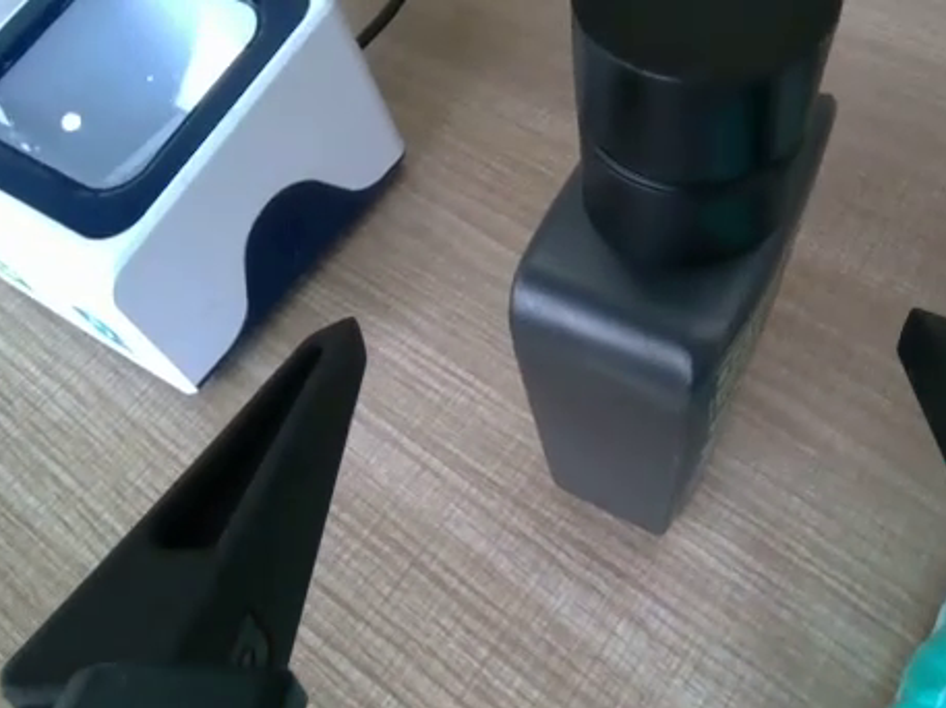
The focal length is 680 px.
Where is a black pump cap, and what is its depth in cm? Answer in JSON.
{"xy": [694, 69], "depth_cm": 7.5}
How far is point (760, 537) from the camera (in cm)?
18.6
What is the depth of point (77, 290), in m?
0.18
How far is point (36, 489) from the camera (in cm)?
20.5
